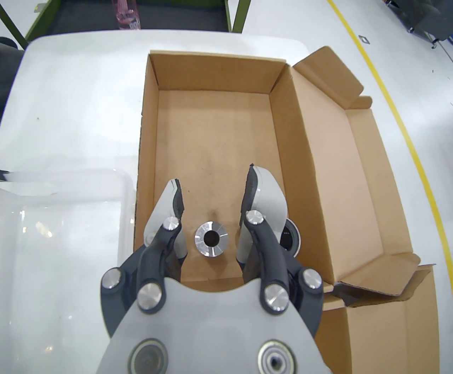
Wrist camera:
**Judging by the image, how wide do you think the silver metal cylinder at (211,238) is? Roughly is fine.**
That'd be about 37 millimeters.

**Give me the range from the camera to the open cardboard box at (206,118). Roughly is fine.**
Around 286 millimeters.

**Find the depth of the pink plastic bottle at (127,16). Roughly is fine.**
It's about 524 millimeters away.

